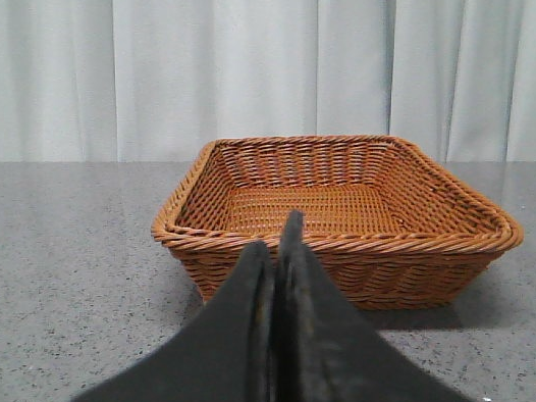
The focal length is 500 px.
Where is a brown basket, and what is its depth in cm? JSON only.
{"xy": [363, 249], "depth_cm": 30.1}
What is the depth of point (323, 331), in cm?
7.8
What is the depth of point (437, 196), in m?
0.444
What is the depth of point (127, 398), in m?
0.058
